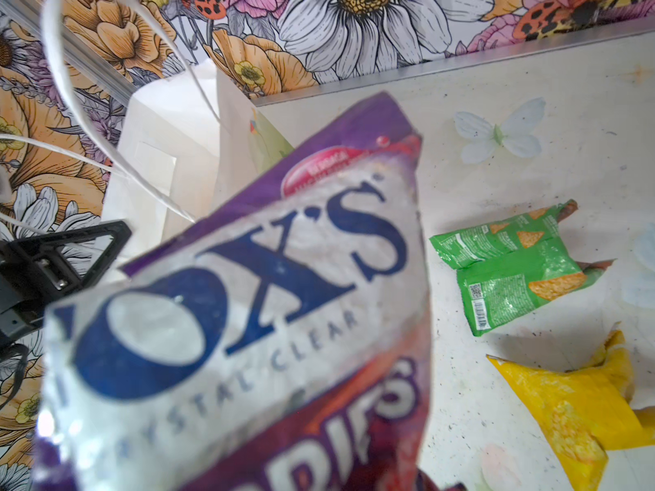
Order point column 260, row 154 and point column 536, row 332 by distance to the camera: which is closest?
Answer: point column 260, row 154
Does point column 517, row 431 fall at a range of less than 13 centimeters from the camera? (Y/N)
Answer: N
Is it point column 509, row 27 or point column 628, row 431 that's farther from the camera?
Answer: point column 509, row 27
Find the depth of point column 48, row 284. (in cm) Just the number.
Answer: 20.6
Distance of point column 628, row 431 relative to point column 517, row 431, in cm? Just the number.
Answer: 10.7
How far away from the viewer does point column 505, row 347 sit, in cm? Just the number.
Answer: 32.4
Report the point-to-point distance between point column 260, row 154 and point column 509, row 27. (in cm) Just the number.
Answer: 43.0
